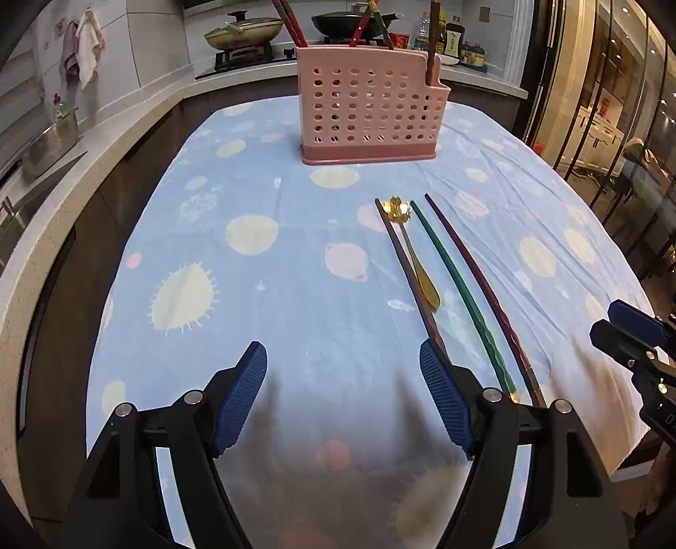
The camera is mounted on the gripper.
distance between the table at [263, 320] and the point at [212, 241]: 3.9 in.
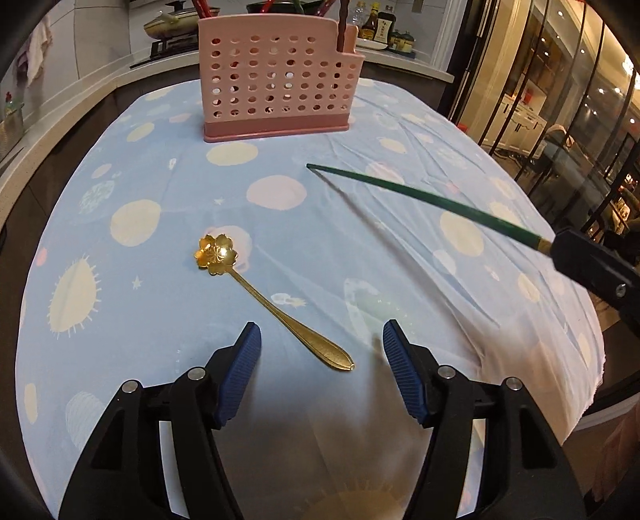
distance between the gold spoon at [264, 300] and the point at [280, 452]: 3.4 in.
